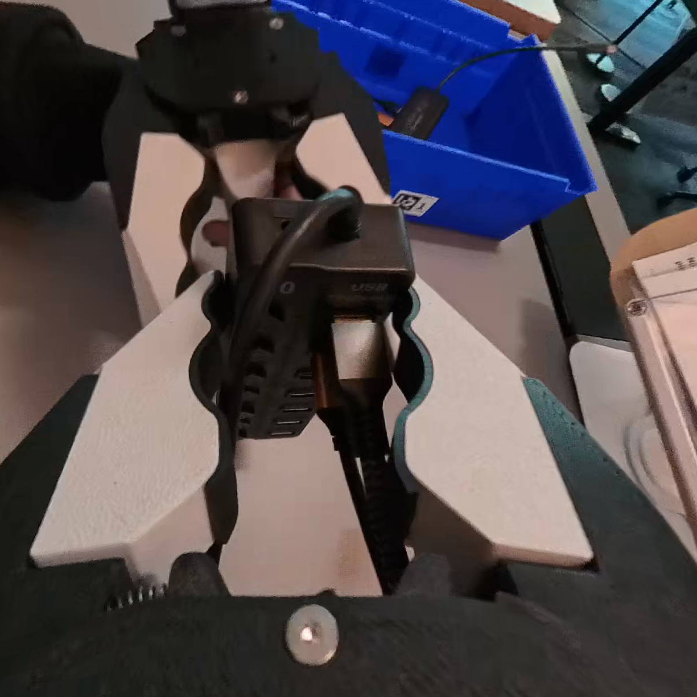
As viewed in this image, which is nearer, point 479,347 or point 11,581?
point 11,581

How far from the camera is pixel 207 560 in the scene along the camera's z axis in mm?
61

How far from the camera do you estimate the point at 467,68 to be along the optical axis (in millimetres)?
500

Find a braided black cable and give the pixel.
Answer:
(380, 496)

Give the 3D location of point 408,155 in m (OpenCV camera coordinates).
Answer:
(0.044, -0.149, 0.346)

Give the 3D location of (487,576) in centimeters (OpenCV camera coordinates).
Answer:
(1.9, 3.1, 6.8)

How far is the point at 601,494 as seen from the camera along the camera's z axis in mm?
74

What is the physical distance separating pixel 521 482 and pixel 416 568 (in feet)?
0.075

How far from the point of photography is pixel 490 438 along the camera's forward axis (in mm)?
81

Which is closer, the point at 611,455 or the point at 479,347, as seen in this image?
the point at 479,347

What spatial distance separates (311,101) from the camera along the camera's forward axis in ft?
0.582

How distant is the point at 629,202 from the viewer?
215.0 cm

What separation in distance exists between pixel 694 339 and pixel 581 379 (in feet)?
0.426

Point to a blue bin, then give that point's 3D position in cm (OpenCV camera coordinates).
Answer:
(504, 182), at (13.0, -14.2, 39.1)

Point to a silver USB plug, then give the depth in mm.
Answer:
[356, 348], 118 mm

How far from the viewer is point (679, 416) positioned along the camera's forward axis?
330mm

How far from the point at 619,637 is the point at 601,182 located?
0.710m

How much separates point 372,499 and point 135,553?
0.197 feet

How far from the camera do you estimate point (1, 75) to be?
0.215 metres

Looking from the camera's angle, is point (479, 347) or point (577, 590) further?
point (479, 347)
